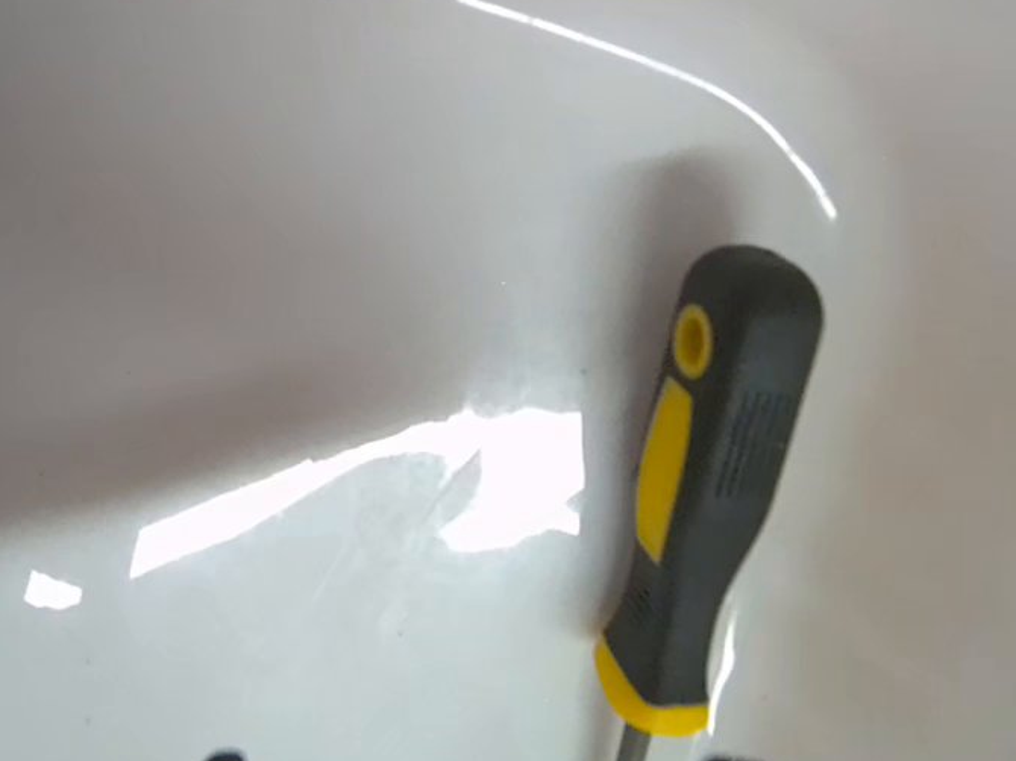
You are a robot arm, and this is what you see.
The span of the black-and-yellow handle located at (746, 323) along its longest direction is 2.4 in.
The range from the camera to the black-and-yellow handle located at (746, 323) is 4.7 in.
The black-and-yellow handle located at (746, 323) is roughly 0.6 in across.
